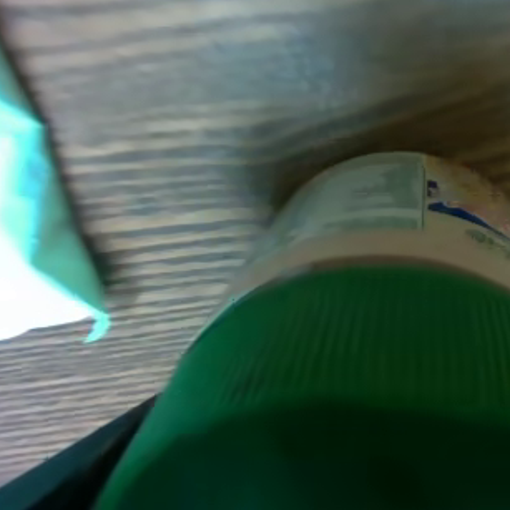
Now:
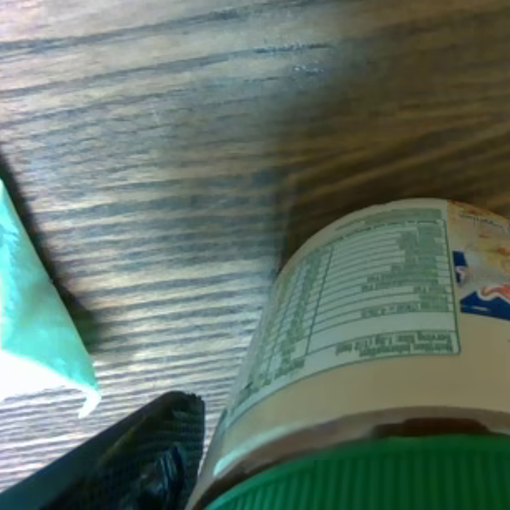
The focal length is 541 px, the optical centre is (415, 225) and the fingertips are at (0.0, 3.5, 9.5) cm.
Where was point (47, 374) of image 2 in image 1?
[64, 293]
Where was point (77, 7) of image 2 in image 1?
out of view
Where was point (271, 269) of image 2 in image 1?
[266, 216]
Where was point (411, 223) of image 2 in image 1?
[395, 163]
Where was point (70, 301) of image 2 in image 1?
[87, 241]
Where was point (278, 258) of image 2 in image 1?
[273, 205]
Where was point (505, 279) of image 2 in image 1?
[468, 201]
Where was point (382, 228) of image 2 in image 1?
[372, 166]
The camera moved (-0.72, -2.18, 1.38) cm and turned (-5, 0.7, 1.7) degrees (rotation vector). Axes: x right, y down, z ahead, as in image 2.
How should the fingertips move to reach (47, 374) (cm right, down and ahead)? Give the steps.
Match in image 1: (64, 293)
Lens distortion: small
Without the rotation = (64, 293) rotated by (5, -0.7, -1.7) degrees = (59, 256)
Parallax in y = 256 - 374 = -118 px
Pixels from centre = 256 - 225 = 31 px
Depth = (focal length * move down - pixels from centre * move ahead) / parallax = (541 * (-2.18) - 31 * 1.38) / (-118) = (-1179.38 - 42.78) / (-118) = -1222.16 / (-118) = 10.4 cm
Right of the camera = (x - centre x) * depth / focal length = (47 - 415) * 10.4 / 541 = -7.1 cm
Down from the camera = (y - centre y) * depth / focal length = (374 - 225) * 10.4 / 541 = 2.9 cm
From the fingertips = (right, down, depth) - fingertips = (-7.1, 2.9, 10.4) - (0.0, 3.5, 9.5) = (-7.1, -0.6, 0.9) cm
Between the fingers? no
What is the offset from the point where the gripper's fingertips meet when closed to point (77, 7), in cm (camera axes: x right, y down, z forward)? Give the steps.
Match in image 1: out of view, so can't triangulate
Depth ~ 9.2 cm
Right of the camera = (x - centre x) * depth / focal length = (77 - 415) * 9.2 / 541 = -5.7 cm
Down from the camera = (y - centre y) * depth / focal length = (7 - 225) * 9.2 / 541 = -3.7 cm
From the fingertips = (right, down, depth) - fingertips = (-5.7, -3.7, 9.2) - (0.0, 3.5, 9.5) = (-5.7, -7.2, -0.3) cm
Between the fingers? no
